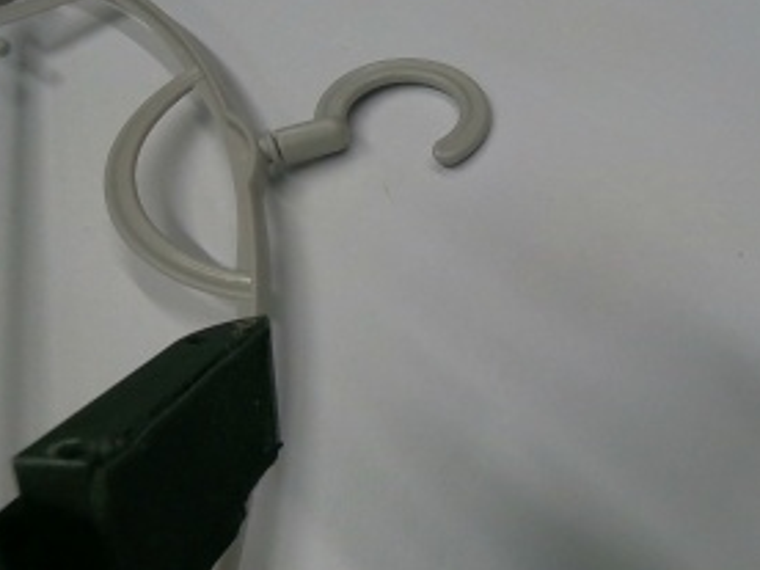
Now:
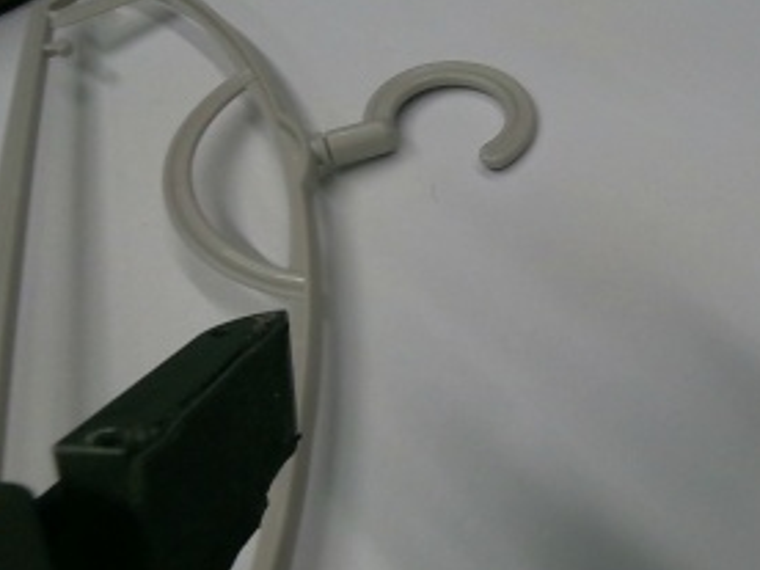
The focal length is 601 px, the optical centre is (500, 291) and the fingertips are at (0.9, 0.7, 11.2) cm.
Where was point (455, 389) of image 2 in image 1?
[414, 388]
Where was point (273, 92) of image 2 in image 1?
[222, 90]
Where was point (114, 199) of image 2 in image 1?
[54, 202]
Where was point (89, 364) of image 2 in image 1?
[26, 373]
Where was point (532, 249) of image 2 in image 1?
[489, 245]
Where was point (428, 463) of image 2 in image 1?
[386, 463]
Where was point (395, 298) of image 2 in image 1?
[347, 297]
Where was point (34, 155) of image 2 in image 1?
out of view
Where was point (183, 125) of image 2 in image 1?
[127, 125]
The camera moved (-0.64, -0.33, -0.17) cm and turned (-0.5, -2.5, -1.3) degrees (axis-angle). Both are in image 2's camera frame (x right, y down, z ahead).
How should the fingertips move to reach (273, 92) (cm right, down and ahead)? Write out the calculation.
Same point in image 1: (222, 90)
Lens distortion: small, but the shift is too small to rely on once the turn is undone
Depth by eye ≈ 25.3 cm
Right of the camera = (x - centre x) · depth / focal length = (273 - 500) · 25.3 / 601 = -9.6 cm
Down from the camera = (y - centre y) · depth / focal length = (92 - 291) · 25.3 / 601 = -8.4 cm
From the fingertips = (right, down, depth) - fingertips = (-9.6, -8.4, 25.3) - (0.9, 0.7, 11.2) = (-10.5, -9.1, 14.1) cm
Between the fingers? no
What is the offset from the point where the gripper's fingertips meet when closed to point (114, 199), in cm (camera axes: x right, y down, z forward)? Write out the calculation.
Same point in image 1: (54, 202)
Lens distortion: small
Corrected for the turn = (54, 202) rotated by (0.5, 2.5, 1.3) degrees = (95, 190)
Disparity in x = 95 - 114 = -19 px
Pixels from centre = 95 - 500 = -405 px
Depth = (focal length · move right - pixels from centre · move ahead) / disparity = (601 · (-0.64) - (-405) · (-0.17)) / (-19) = (-384.64 - 68.85) / (-19) = -453.49 / (-19) = 23.9 cm
Right of the camera ≈ -15.5 cm
Down from the camera ≈ -3.7 cm
From the fingertips = (right, down, depth) - fingertips = (-15.5, -3.7, 23.9) - (0.9, 0.7, 11.2) = (-16.4, -4.4, 12.7) cm
Between the fingers? no
